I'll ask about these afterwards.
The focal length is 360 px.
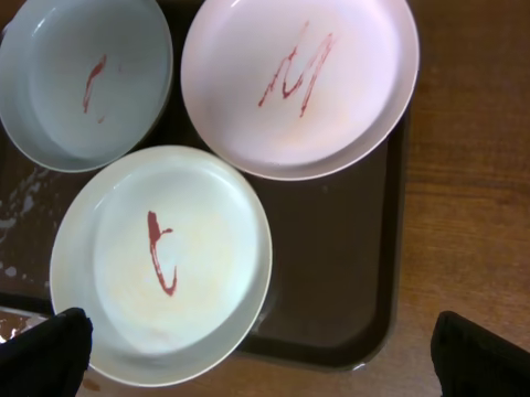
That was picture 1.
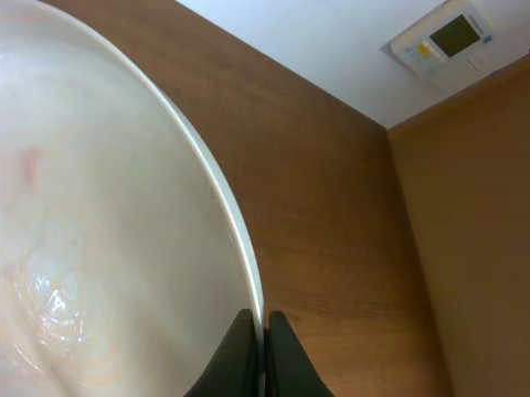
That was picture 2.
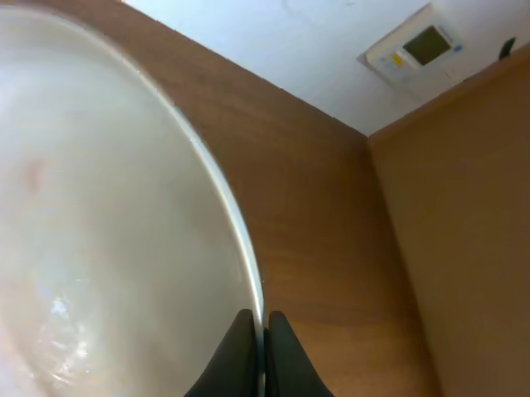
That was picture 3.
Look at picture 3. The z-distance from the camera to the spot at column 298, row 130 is 65 cm.
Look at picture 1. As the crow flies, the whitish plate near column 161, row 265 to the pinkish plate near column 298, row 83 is 19 cm.
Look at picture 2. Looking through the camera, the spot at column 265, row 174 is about 49 cm away.
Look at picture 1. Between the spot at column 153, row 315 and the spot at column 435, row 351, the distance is 25 cm.
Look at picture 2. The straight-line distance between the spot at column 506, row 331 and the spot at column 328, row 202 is 38 cm.
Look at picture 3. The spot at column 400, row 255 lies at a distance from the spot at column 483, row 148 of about 26 cm.
